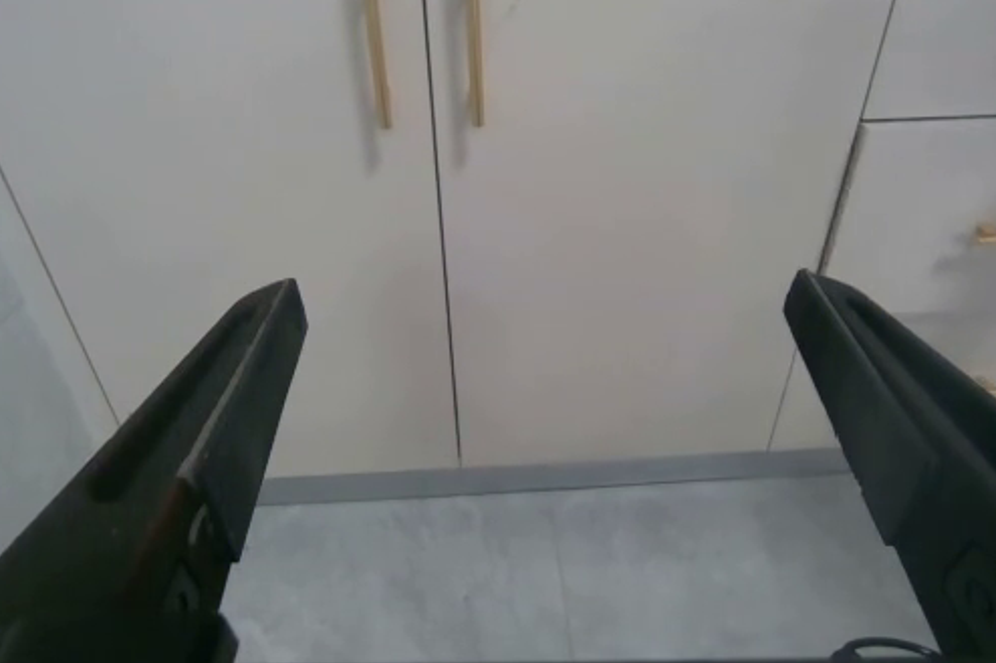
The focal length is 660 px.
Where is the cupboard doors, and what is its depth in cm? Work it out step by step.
Position in the image: (422, 198)
Edges: (25, 223), (435, 191)
Apparent size = √((435 - 25)² + (223 - 191)²) = 411 px
True size ≈ 39.0 cm
Depth = focal length × true size / apparent size = 660 × 39.0 / 411 = 62.6 cm
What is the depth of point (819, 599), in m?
0.864
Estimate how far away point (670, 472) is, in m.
1.000
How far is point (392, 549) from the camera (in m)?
0.937
